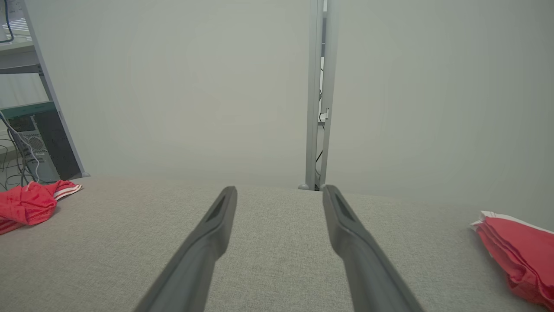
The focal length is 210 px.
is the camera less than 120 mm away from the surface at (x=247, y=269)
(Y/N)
N
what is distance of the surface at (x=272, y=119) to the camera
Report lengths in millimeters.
693 mm
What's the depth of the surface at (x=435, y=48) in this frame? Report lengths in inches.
21.1 in
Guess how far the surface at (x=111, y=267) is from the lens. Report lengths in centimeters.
26.2 cm
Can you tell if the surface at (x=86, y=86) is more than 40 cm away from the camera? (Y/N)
Y
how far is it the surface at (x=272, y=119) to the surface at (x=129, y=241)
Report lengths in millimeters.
514 mm
